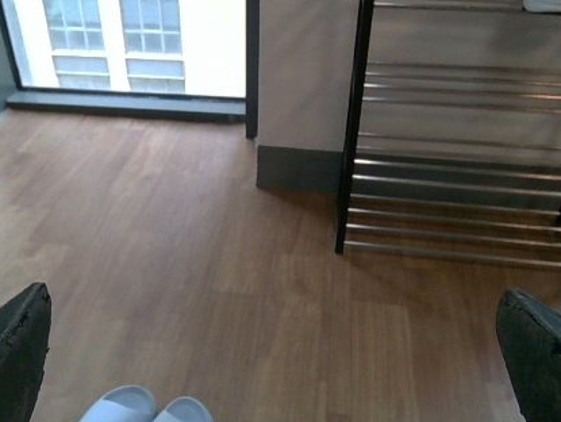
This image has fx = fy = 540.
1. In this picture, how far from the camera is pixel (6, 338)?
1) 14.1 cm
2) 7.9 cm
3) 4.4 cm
2)
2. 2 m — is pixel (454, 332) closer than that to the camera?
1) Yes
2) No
1)
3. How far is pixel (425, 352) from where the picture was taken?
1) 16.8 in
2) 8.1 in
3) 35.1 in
3)
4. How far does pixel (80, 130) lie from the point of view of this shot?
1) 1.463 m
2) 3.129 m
1)
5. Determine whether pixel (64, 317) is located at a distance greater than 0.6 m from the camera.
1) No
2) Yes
2)
